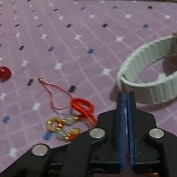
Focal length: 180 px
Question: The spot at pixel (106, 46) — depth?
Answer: Maybe 7.7 in.

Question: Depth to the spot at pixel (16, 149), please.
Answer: Around 5.8 in.

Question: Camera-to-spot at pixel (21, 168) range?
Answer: That's 2.4 in.

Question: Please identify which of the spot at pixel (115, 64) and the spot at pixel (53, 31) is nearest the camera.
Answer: That would be the spot at pixel (115, 64).

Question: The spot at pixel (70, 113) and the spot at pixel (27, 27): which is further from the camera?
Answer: It's the spot at pixel (27, 27).

